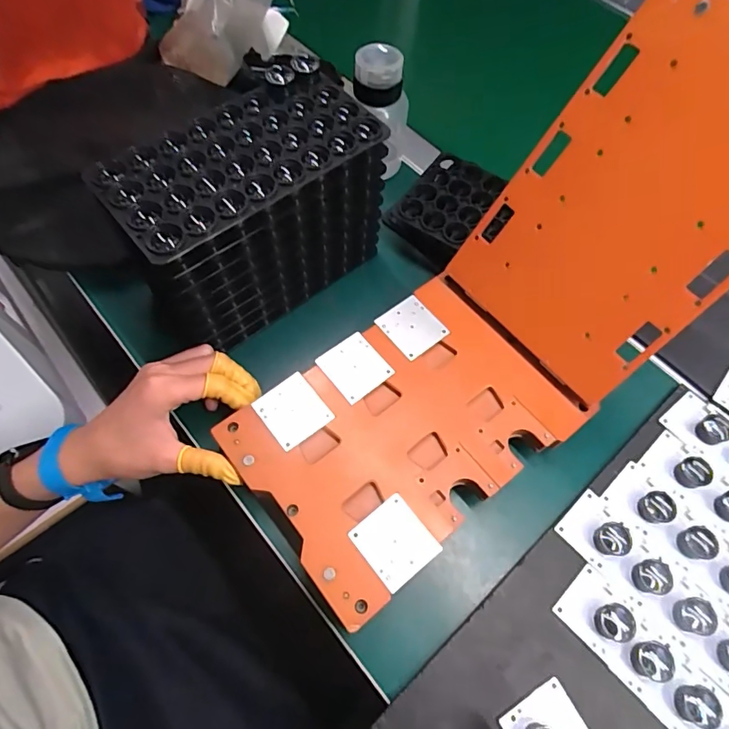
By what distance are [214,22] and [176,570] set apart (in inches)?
21.67

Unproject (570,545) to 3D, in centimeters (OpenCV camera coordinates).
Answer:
(15.3, 13.4, 35.7)

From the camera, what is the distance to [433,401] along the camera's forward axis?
0.376 metres

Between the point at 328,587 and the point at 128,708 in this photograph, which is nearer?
the point at 328,587

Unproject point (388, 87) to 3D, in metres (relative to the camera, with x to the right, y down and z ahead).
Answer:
(0.021, -0.246, 0.429)

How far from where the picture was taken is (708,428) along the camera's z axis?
387mm

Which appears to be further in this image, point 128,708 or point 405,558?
point 128,708

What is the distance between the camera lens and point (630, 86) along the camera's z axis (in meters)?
0.314

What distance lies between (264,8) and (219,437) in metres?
0.493

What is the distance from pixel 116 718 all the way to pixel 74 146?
0.540 m

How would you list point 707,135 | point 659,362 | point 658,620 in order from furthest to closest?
point 659,362, point 658,620, point 707,135

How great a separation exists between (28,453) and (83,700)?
0.782ft

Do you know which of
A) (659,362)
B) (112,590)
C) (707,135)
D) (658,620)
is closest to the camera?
(707,135)

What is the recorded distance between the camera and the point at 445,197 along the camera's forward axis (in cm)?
45.3

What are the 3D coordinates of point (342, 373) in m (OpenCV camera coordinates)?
(-0.017, 0.007, 0.380)

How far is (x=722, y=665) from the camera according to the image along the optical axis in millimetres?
322

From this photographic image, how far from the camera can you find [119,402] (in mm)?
356

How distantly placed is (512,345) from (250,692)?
43.4cm

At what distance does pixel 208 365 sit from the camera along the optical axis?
37.2 centimetres

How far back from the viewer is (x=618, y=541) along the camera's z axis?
341mm

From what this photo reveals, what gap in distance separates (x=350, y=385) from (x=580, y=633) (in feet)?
0.771

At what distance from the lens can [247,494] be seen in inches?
14.39

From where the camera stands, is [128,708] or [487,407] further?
[128,708]
